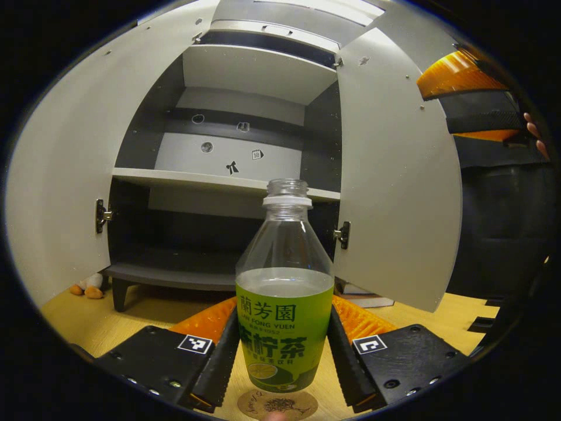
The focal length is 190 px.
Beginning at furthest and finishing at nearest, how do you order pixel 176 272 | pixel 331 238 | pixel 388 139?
pixel 331 238
pixel 176 272
pixel 388 139

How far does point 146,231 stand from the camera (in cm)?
46.7

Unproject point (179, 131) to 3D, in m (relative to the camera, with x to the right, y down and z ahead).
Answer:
(-0.325, -0.285, 0.494)

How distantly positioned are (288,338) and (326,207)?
37.7cm

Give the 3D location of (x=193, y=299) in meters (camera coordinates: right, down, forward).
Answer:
(-0.239, 0.268, 0.419)

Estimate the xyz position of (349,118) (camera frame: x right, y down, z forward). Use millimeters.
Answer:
(154, -239, 362)

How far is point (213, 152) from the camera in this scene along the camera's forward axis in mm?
539

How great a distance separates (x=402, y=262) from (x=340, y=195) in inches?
8.07

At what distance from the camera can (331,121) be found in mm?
448

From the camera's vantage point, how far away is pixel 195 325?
0.09m

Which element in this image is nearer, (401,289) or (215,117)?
(401,289)

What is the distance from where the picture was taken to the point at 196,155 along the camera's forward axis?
521 mm

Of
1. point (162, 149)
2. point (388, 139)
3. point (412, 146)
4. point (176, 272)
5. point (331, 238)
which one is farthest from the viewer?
point (162, 149)

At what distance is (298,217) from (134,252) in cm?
45.3

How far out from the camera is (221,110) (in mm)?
535

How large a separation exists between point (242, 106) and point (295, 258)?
2.138 ft

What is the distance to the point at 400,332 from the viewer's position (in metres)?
0.06

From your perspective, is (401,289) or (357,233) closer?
(401,289)

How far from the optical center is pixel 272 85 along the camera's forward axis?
51.2 cm

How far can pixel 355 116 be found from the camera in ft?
1.12

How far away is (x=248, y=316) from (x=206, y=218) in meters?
0.49

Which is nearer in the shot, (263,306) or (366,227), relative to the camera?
(263,306)

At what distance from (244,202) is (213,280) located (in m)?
0.30
